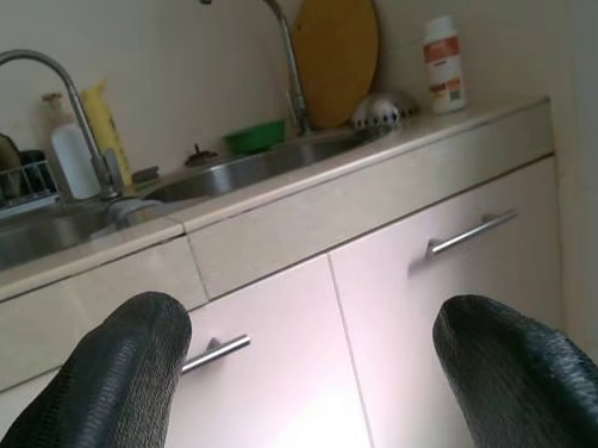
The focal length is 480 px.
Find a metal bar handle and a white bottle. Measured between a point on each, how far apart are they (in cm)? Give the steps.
Metal bar handle: at (491, 222), depth ~ 61.6 cm
White bottle: at (441, 39), depth ~ 69.9 cm
Difference in the image plane ~ 27.4 cm
Depth difference = 69.9 - 61.6 = 8.3 cm
Total distance = sqrt(difference in the image plane**2 + depth difference**2) = sqrt(27.4**2 + 8.3**2) = 28.6 cm
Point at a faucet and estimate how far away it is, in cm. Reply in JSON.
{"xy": [298, 103], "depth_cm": 100.8}
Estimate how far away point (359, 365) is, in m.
0.582
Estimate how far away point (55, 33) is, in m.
0.859
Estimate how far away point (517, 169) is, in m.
0.648
